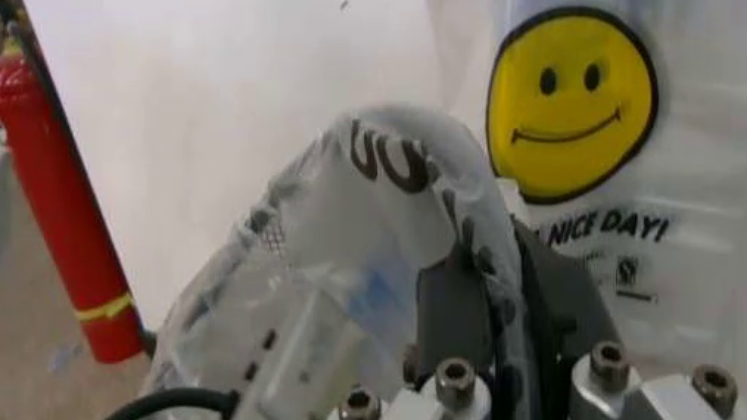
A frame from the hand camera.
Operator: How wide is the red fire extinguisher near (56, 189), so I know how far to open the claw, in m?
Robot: 0.103 m.
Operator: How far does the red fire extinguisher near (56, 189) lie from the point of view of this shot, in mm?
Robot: 755 mm.
